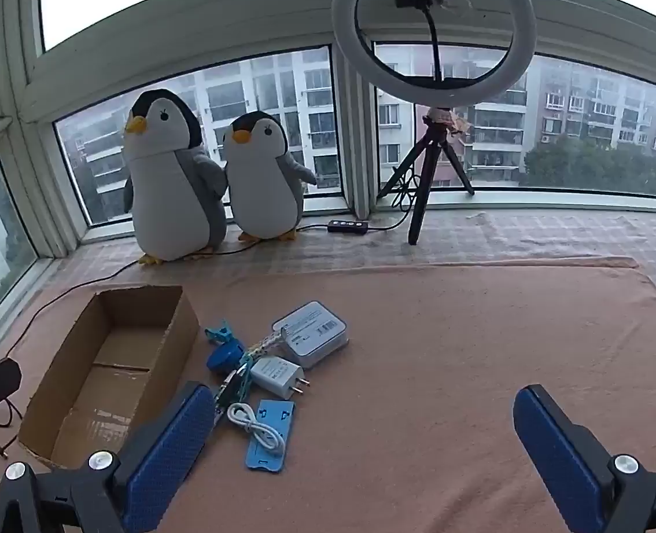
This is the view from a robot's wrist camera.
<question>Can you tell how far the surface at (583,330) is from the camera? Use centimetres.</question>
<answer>Roughly 36.3cm from the viewpoint.</answer>
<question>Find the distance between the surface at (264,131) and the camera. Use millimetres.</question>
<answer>It's roughly 509mm from the lens.</answer>
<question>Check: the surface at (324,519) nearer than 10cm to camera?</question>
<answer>no</answer>
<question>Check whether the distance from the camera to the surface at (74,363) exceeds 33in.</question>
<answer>no</answer>
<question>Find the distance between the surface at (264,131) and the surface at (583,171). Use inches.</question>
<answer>Best guess: 25.4in.</answer>
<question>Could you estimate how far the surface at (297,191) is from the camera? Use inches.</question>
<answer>Looks like 22.9in.</answer>
